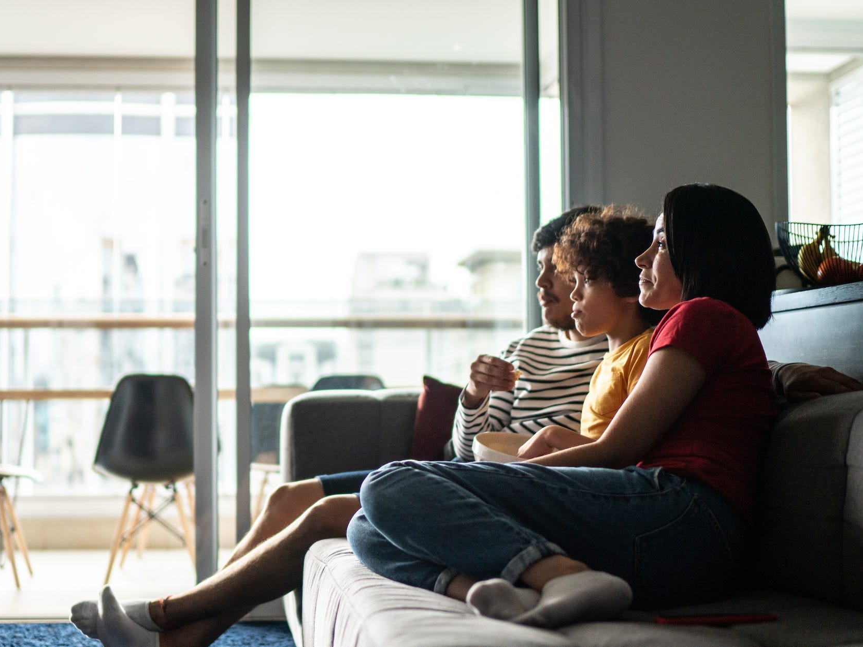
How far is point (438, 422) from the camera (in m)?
2.38
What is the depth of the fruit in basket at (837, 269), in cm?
167.8
